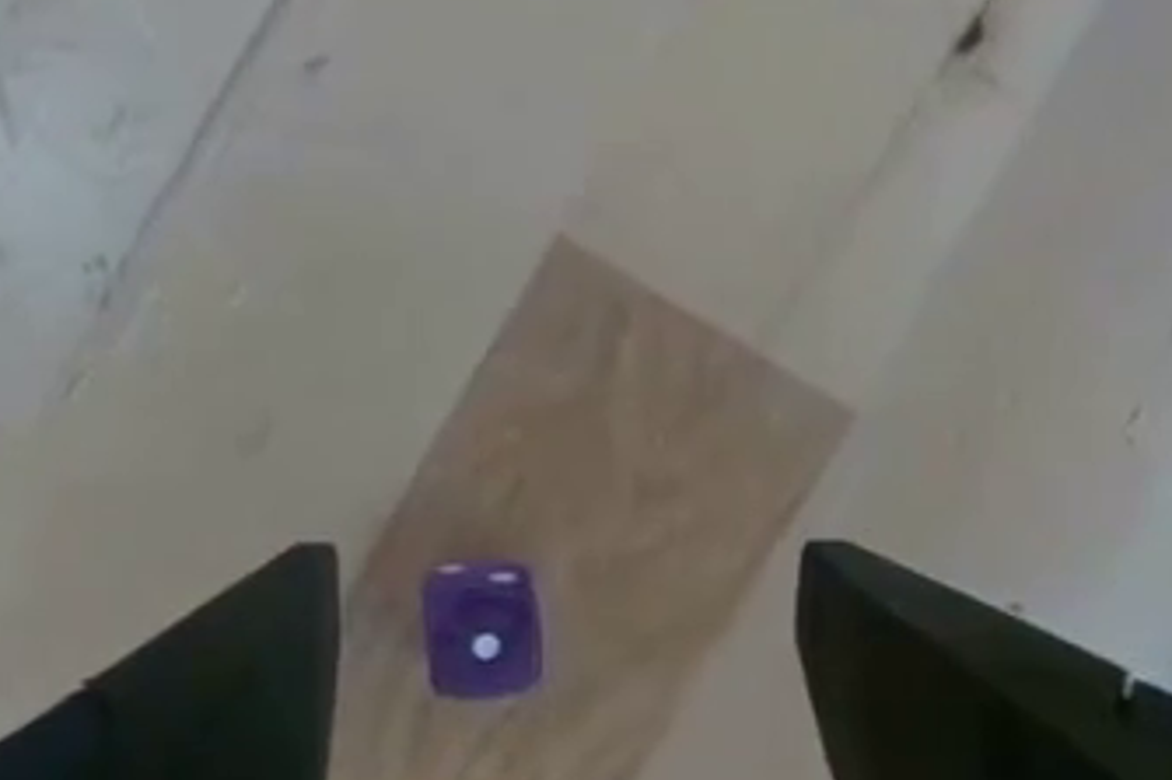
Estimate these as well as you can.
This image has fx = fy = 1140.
Please report the distance between the lens and the small purple die. (in centimeters)
14 cm
Is the small purple die small enough across to fit a 3.2 cm opening? (yes/no)
yes
